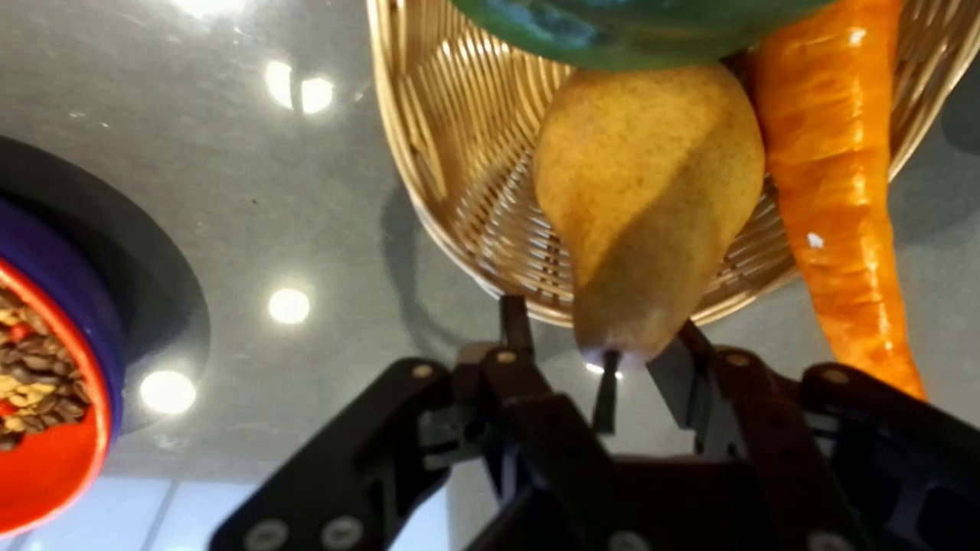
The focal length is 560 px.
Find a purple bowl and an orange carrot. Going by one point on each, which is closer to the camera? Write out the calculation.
Purple bowl: at (61, 272), depth ≈ 18.2 cm
Orange carrot: at (834, 191), depth ≈ 13.9 cm
Comparison: 13.9 < 18.2
Closer to the camera: orange carrot
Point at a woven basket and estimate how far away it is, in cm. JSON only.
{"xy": [406, 145], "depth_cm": 14.8}
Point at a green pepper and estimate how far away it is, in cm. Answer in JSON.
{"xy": [635, 30], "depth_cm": 12.5}
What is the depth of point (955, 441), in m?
0.100
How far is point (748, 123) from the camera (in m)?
0.146
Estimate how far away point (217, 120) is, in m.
0.195
